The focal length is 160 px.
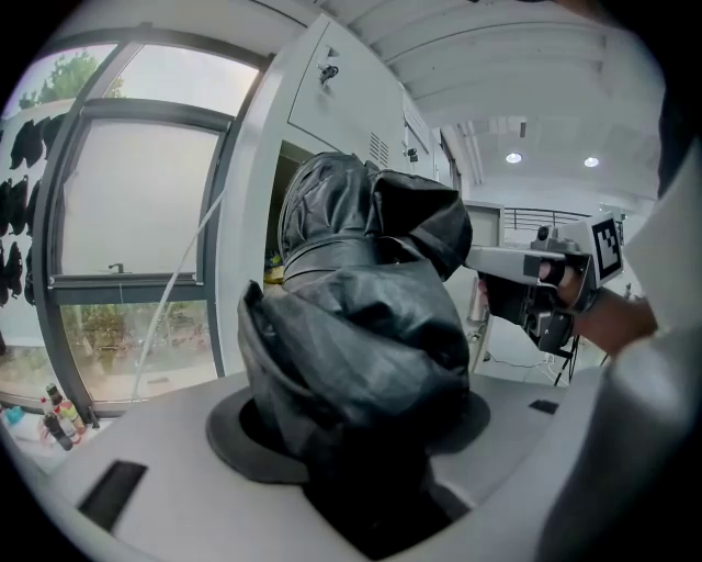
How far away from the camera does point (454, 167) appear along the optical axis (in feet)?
13.69

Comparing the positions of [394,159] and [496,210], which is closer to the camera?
[496,210]

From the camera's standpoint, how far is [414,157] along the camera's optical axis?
37.8cm

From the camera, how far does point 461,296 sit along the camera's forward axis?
30.6cm

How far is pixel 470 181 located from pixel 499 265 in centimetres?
757.3

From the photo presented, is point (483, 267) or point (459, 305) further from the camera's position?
point (459, 305)

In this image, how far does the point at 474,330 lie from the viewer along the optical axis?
0.950 feet

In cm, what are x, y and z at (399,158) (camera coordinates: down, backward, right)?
(-33.1, -37.7, 13.6)

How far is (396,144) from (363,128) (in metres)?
0.14

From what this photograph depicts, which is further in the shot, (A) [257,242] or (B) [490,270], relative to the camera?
(A) [257,242]

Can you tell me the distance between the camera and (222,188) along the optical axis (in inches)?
23.38

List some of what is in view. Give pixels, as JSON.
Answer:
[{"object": "umbrella", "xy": [362, 329]}]

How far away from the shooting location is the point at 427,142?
0.49 m

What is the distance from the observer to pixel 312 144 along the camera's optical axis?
20.7 cm

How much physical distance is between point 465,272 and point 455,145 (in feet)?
18.06

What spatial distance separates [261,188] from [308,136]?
0.12 metres

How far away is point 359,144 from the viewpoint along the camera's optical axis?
272 mm

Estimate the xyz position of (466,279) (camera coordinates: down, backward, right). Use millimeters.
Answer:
(-4, -301, 242)
